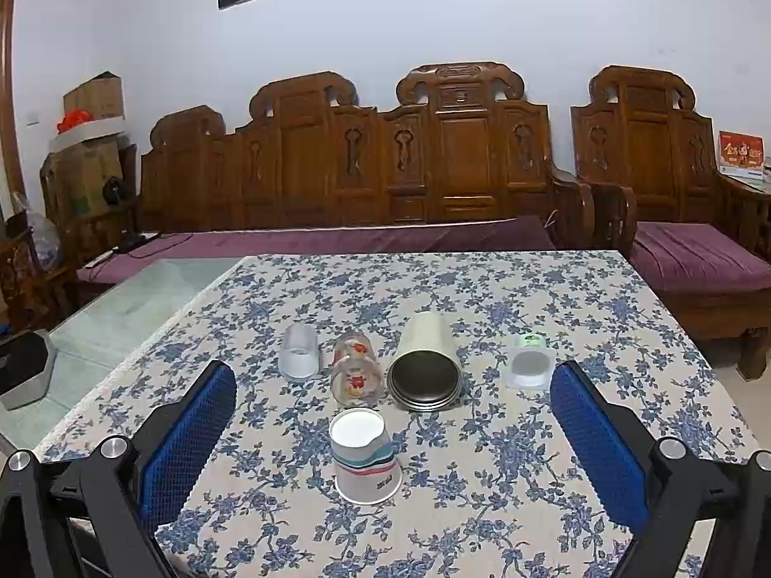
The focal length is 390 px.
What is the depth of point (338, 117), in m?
1.610
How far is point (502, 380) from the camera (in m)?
0.502
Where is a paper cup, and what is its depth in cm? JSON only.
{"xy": [369, 472], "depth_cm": 32.7}
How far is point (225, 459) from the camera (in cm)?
39.0
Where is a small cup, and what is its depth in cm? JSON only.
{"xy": [298, 355], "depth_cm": 53.9}
